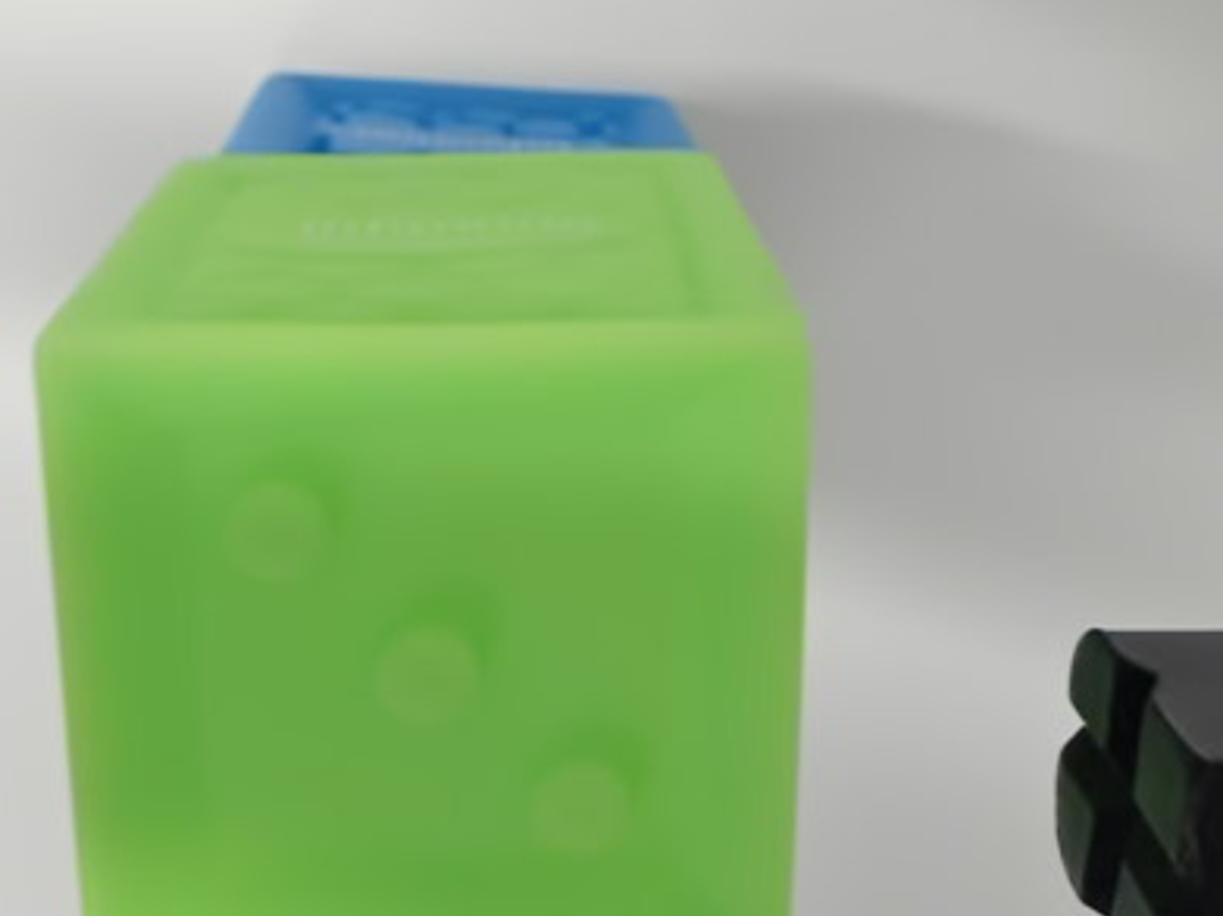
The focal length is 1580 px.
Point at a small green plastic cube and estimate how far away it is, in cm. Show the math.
Pixel: (430, 442)
Endpoints: (57, 568), (802, 568)
Size in the image = 802 - 57 = 745 px
Actual size ≈ 5.3 cm
Distance = focal length · actual size / size in the image = 1580 · 5.3 / 745 = 11.2 cm
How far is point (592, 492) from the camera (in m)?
0.11
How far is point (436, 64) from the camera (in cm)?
20.7
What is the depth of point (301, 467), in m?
0.11
